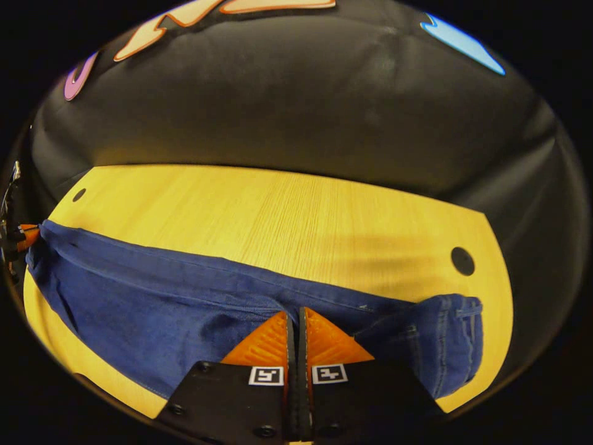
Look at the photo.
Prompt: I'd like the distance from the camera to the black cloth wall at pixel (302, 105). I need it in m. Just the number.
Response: 0.247

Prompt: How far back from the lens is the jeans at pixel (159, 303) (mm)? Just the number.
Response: 158

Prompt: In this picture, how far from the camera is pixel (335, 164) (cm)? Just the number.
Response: 33.1

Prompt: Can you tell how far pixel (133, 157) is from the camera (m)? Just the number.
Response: 0.339

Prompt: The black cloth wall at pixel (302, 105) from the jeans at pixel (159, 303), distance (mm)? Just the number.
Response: 343

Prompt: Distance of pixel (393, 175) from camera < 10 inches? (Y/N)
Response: N

